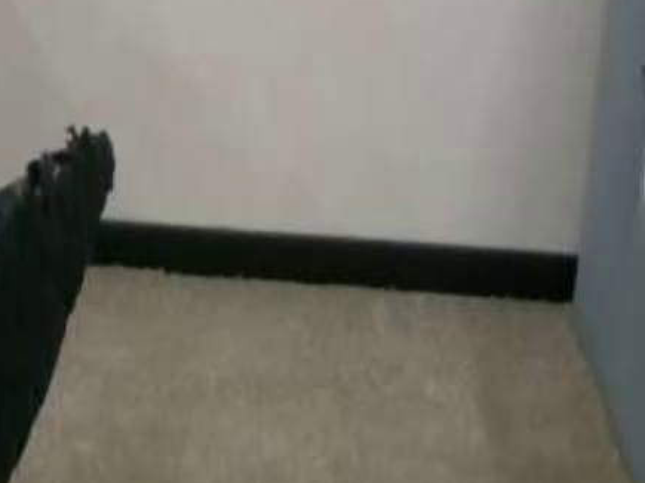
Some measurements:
Looking at the spot at x=533, y=428 and the spot at x=473, y=234, the camera sits closer to the spot at x=533, y=428.
Looking at the spot at x=67, y=433 and the spot at x=531, y=20, the camera sits closer to the spot at x=67, y=433.
Looking at the spot at x=331, y=455 and the spot at x=315, y=225, the camera sits closer to the spot at x=331, y=455.
In camera coordinates, the spot at x=458, y=387 has a depth of 771 mm.
Going straight from the spot at x=533, y=428 to the spot at x=458, y=387 covers 85 mm.
